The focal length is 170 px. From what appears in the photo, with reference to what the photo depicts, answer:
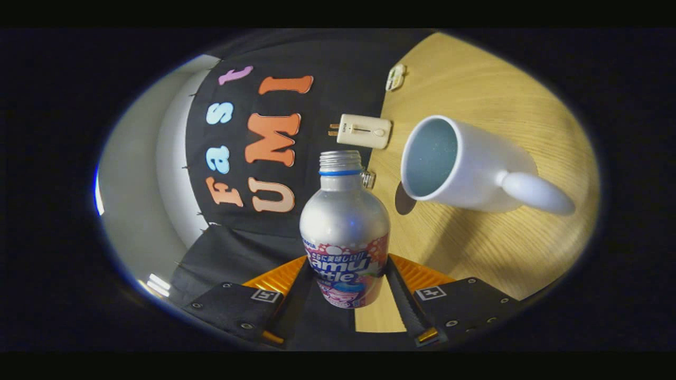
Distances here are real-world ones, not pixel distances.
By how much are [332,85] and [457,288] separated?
89.2 cm

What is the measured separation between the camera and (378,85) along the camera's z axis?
647mm

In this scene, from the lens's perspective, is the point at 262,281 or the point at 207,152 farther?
the point at 207,152

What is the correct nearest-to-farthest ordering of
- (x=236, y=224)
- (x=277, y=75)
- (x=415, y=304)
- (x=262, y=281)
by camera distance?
(x=415, y=304)
(x=262, y=281)
(x=277, y=75)
(x=236, y=224)

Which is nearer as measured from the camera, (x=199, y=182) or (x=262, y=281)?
(x=262, y=281)

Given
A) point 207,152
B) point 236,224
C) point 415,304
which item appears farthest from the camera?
point 236,224

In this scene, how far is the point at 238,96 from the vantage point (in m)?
0.65

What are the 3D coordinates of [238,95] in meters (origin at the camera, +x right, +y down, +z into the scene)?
(-0.554, -0.625, 0.645)

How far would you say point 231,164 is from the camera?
911 mm

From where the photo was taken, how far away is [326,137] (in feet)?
2.73

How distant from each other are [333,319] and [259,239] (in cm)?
93.0

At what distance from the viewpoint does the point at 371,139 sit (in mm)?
487

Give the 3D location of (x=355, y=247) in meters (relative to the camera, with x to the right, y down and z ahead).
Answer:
(0.008, 0.035, 0.102)

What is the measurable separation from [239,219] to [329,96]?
121.1 centimetres

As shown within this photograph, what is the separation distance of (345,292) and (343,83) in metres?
0.88

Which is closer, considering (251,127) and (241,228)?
(251,127)

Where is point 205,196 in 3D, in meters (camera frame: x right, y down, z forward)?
(-1.095, -0.005, 1.065)

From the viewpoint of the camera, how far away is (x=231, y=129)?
76.8cm

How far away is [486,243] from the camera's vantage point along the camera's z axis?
119 mm

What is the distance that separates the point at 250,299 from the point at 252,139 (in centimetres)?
97.9

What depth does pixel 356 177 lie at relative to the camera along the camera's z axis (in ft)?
0.36

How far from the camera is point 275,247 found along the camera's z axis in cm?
126.8

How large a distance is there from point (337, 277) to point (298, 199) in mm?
1029
